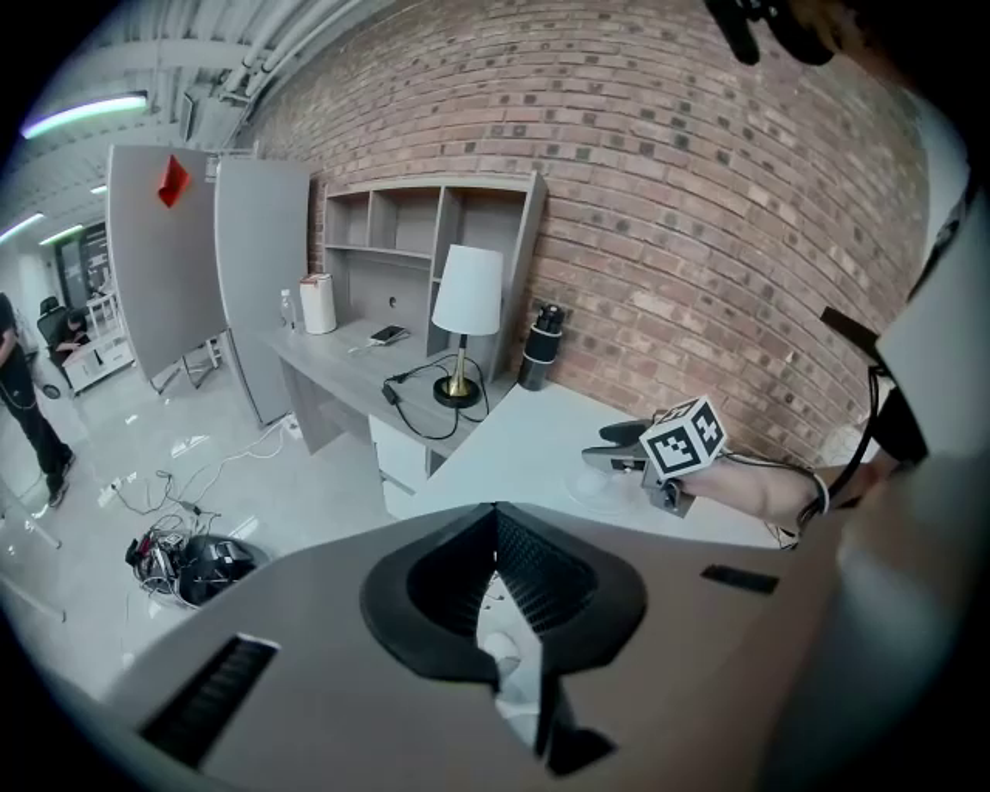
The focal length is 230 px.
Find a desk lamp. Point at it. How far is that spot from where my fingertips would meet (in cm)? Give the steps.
Where the fingertips would meet: at (509, 500), depth ≈ 11.0 cm
Desk lamp: at (469, 300), depth ≈ 46.4 cm
Forward = object depth - fingertip depth = 46.4 - 11.0 = 35.4 cm
Right of the fingertips ≈ -5.8 cm
Down from the fingertips ≈ -24.5 cm
Total distance = √(forward² + right² + down²) = √(35.4² + (-5.8)² + (-24.5)²) = 43.4 cm
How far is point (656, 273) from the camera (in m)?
0.522
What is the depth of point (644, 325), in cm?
59.6
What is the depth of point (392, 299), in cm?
93.0
